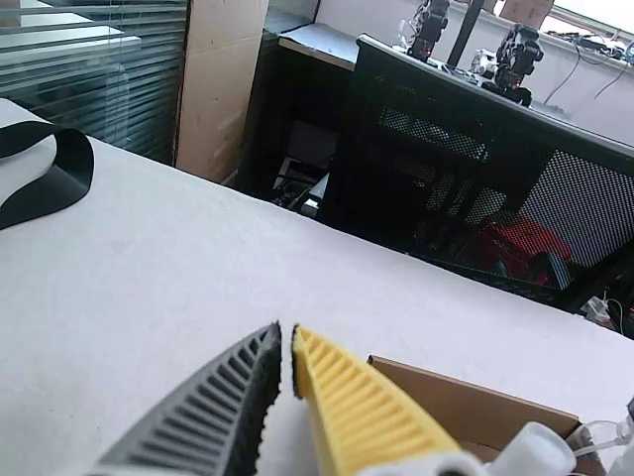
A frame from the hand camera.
Given the point at (606,41) and the point at (481,433), return the one farther from the camera. Answer: point at (606,41)
Depth estimate for the point at (537,123), please. (Unit: millimeters) Leave out the unit. Answer: 679
I need the actual distance from the point at (509,117) to the point at (481,433), not the on-screen one. (Unit: millimeters) Leave out the unit. Answer: 507
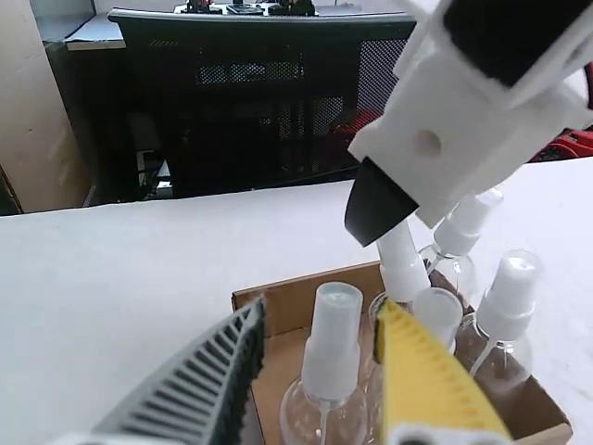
Given the point at (101,332) and the point at (243,214), return the one farther from the camera. Answer: point at (243,214)
Depth estimate for the point at (484,419), please. (Unit: millimeters) Leave out the unit. Answer: 80
I need the actual distance from the point at (518,183) to the point at (243,214), not the on-screen one. (Unit: millimeters) Leave out the unit. Answer: 303
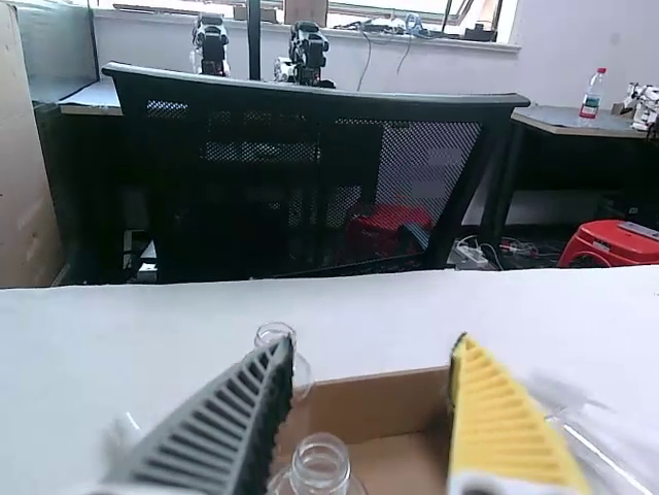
Given the point at (639,465) and the point at (395,74), return the one farther from the camera. Answer: point at (395,74)
Depth estimate for the point at (120,384), please. (Unit: millimeters) Leave out the unit. Answer: 278
I need the actual distance from the point at (419,387) to the point at (639,465), not the on-screen one. (Unit: millimeters) Leave out the unit. Answer: 141
